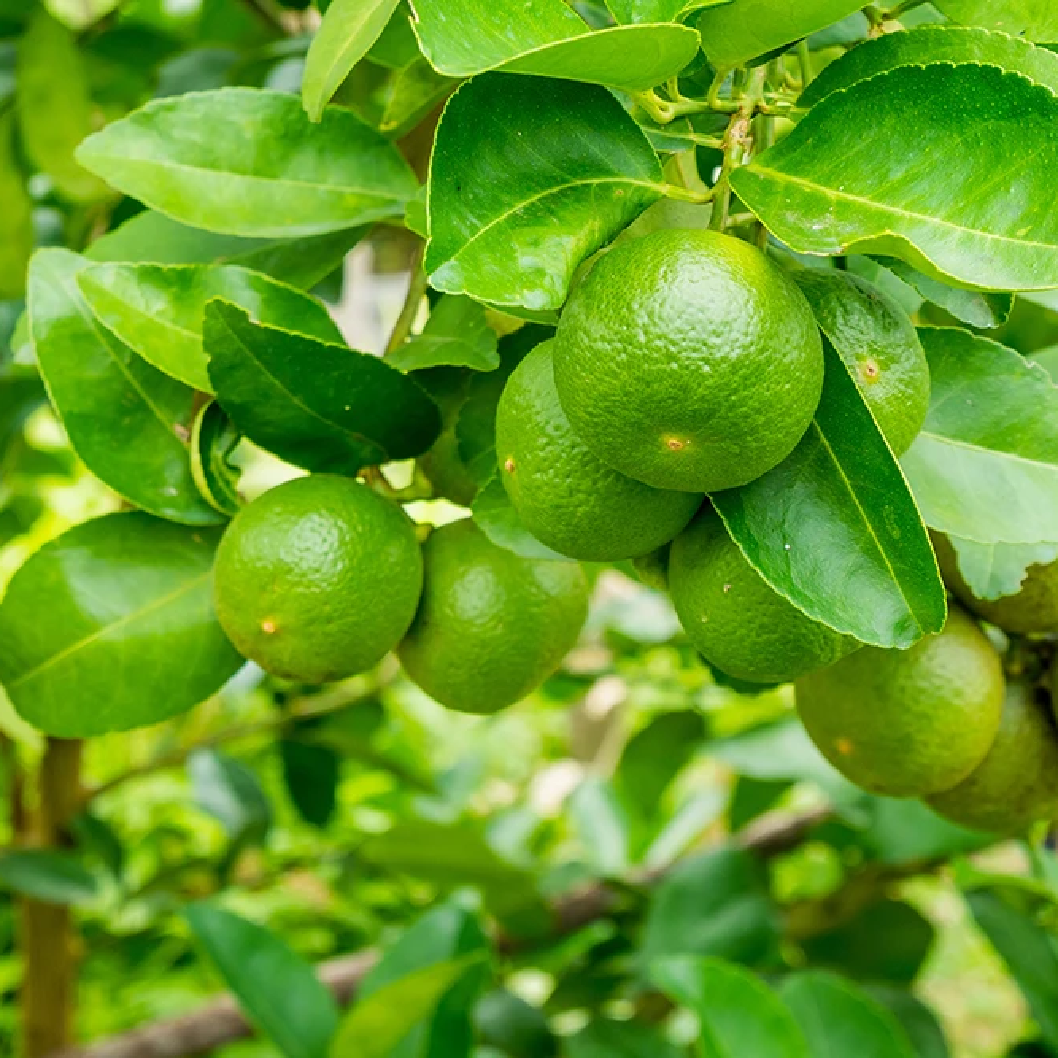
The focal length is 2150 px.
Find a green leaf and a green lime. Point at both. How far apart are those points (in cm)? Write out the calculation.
Green leaf: pixel (958, 183), depth ≈ 37.7 cm
Green lime: pixel (690, 359), depth ≈ 38.2 cm
Difference in the image plane ≈ 5.6 cm
Depth difference = 38.2 − 37.7 = 0.5 cm
Total distance = √(difference in the image plane² + depth difference²) = √(5.6² + 0.5²) = 5.6 cm
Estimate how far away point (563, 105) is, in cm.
40.1
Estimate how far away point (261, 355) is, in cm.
44.6
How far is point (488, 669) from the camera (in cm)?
46.4
